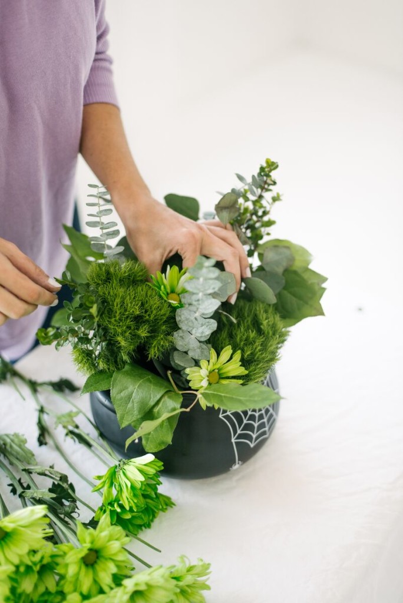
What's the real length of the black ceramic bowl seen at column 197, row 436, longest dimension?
208 mm
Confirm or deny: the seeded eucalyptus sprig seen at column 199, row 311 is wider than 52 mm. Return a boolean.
false
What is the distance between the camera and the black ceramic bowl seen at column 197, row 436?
1027 mm
